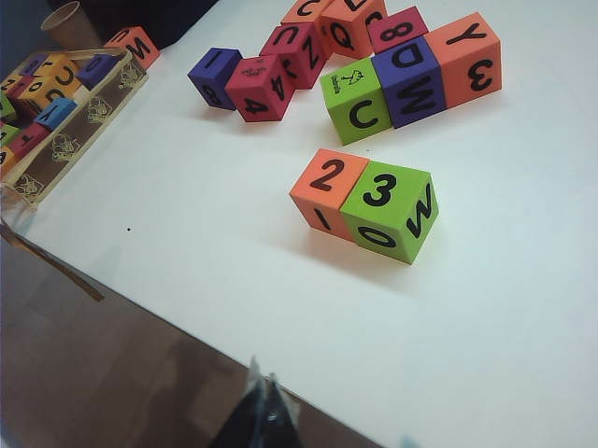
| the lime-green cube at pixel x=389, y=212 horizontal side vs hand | Right. |
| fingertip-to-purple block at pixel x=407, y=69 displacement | 9.2cm right, 0.2cm up, 32.3cm forward. |
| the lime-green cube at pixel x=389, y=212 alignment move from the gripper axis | 6.4cm right, 6.6cm down. |
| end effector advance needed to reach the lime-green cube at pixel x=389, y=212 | 19.3cm. |
